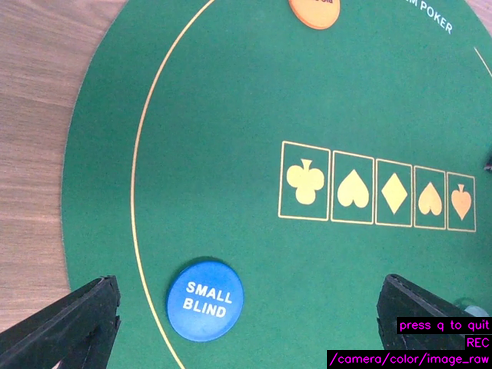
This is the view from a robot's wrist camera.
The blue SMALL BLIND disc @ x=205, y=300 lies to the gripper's left.
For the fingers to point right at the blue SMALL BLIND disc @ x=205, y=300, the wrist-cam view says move down.
